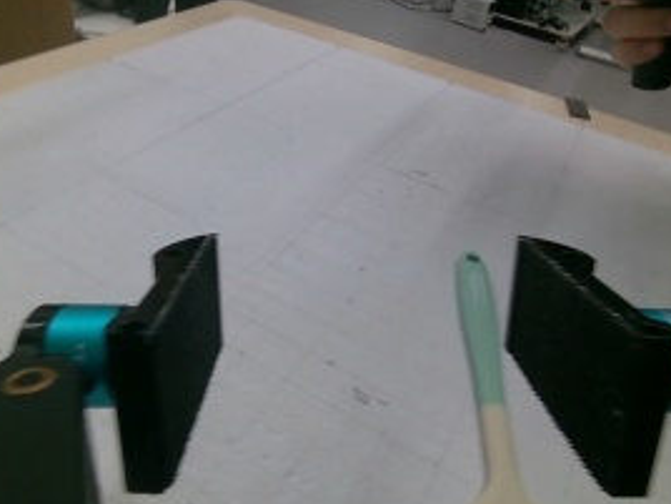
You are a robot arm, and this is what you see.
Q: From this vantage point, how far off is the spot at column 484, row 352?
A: The spot at column 484, row 352 sits about 26.9 cm away.
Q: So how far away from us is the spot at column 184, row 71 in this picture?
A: 47.9 cm, roughly.
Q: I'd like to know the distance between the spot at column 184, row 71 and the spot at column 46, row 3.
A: Straight line: 148.0 cm.
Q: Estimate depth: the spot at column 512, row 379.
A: I'd estimate 26.1 cm.
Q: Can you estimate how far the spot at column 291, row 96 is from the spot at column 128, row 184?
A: That's roughly 18.7 cm.
